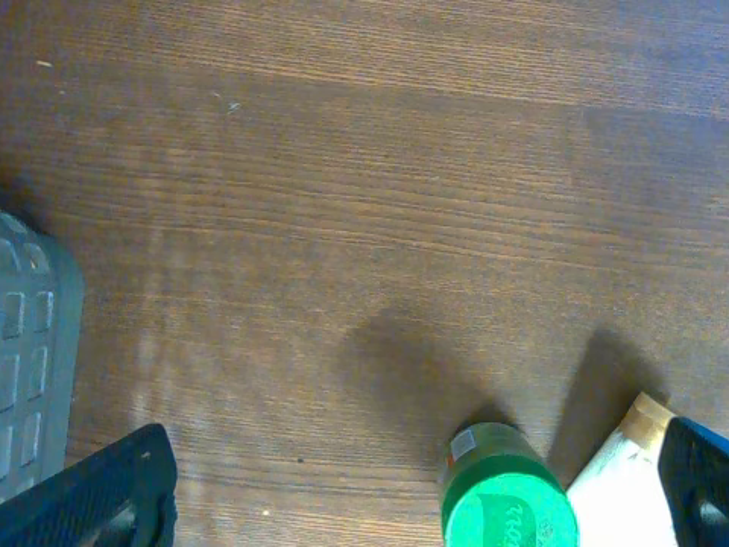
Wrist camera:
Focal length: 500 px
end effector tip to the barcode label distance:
0.21 metres
